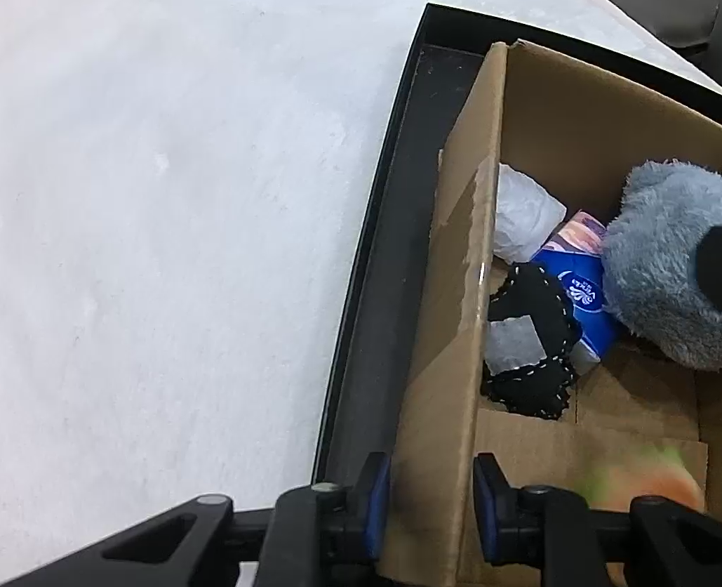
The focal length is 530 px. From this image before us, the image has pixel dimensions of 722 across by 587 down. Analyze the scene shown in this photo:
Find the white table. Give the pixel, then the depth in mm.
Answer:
[124, 223], 249 mm

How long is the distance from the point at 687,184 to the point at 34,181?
1.105 ft

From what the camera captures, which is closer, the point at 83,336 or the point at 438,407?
the point at 438,407

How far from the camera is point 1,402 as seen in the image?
0.651 feet

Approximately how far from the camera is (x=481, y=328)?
117 millimetres

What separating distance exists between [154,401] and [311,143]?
0.16 meters

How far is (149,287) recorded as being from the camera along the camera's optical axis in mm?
232

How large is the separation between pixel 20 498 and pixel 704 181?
313 mm

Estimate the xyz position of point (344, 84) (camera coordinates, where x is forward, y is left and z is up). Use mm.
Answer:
(310, 13, 131)

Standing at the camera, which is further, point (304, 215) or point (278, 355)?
point (304, 215)

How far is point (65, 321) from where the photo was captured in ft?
0.72

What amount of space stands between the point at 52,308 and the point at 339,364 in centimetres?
14.8

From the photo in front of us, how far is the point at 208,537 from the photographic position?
78mm

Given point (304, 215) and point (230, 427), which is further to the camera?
point (304, 215)

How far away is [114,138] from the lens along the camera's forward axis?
28.0cm

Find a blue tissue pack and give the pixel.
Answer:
(584, 300)

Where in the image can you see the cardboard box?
(450, 265)

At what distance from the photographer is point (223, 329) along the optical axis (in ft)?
0.73

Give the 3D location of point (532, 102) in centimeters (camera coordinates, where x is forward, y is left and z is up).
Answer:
(20.2, -7.0, 8.3)

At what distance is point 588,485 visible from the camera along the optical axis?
187mm
